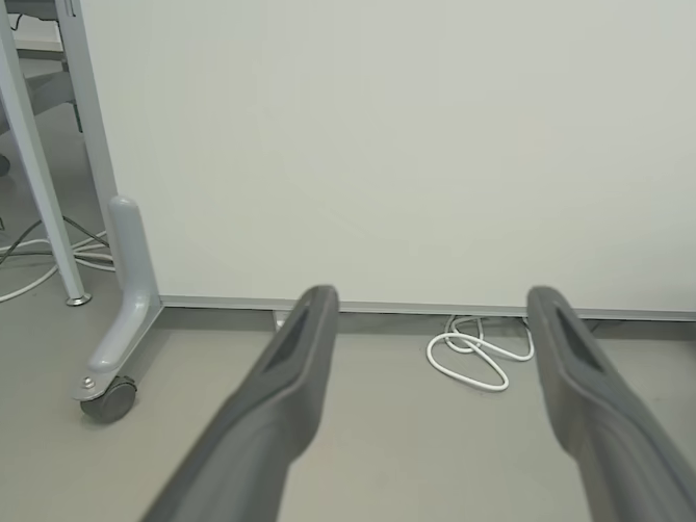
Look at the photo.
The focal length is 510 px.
Of the two, the point at (13,199) and the point at (196,18), which one is farther back? -> the point at (13,199)
How far into the scene is the point at (423,115), counting from the camera? (in mm) Roughly is fine. Say it as you would aloud. -> six hundred sixty-seven millimetres
How far back from the lens is the pale wheeled partition panel at (452,95)? (in mm) Roughly is fine. Say it as you would aloud. -> six hundred forty-eight millimetres
